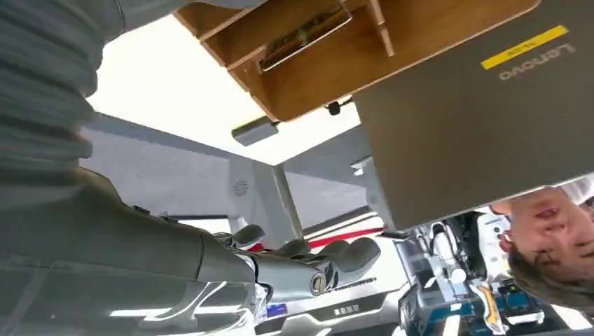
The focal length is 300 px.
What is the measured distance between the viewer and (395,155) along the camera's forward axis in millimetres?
335

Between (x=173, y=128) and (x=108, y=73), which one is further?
(x=173, y=128)

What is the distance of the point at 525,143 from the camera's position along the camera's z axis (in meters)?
0.269

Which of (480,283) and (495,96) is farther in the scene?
(480,283)

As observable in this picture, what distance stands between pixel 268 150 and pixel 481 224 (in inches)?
62.34

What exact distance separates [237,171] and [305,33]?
149.4 cm

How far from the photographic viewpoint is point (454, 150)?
301 mm

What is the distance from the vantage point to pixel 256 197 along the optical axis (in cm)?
155.6

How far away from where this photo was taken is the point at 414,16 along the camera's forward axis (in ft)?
0.702

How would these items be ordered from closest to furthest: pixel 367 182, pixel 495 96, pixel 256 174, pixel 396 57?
1. pixel 396 57
2. pixel 495 96
3. pixel 256 174
4. pixel 367 182

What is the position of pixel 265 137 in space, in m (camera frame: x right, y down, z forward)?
(-0.057, -0.057, 0.537)

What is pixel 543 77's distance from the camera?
0.937 feet

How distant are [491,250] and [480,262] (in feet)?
0.307

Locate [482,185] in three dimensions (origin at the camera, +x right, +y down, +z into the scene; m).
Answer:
(0.168, 0.014, 0.274)

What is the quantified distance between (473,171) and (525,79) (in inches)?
4.24

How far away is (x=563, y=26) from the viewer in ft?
0.969

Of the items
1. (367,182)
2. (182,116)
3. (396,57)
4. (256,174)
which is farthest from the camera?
(367,182)

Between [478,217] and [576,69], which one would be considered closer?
[576,69]

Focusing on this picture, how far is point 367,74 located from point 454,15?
0.221 ft

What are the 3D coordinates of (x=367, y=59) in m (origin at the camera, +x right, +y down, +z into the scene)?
(0.052, -0.081, 0.223)

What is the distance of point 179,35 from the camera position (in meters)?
0.300

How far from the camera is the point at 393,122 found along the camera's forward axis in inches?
13.93

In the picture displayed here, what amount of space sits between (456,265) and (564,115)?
1736mm
